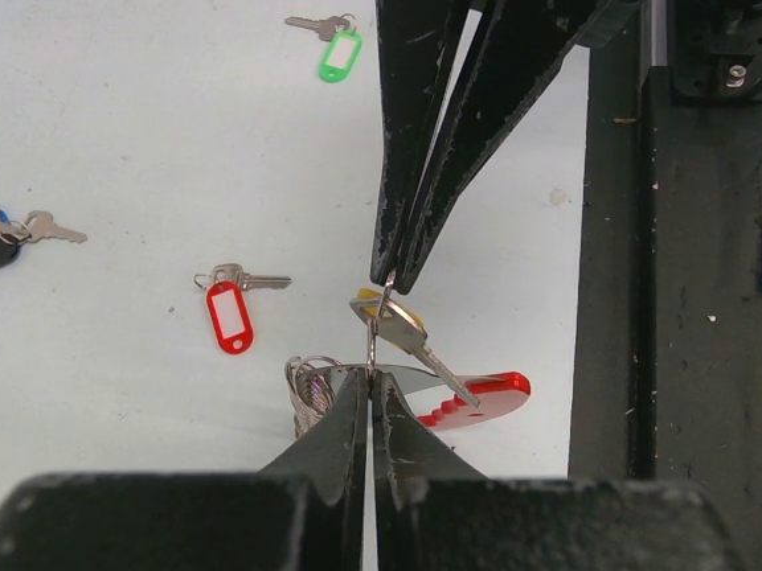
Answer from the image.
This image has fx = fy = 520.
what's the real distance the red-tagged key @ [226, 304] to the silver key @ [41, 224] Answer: ~161 millimetres
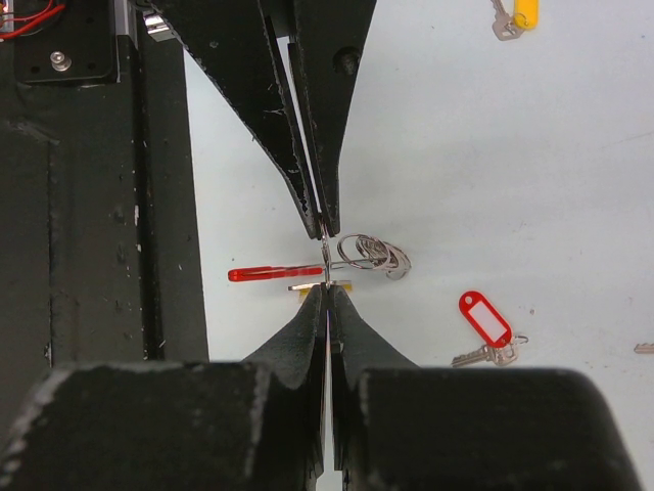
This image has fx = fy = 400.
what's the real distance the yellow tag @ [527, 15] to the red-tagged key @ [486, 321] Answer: ~277 millimetres
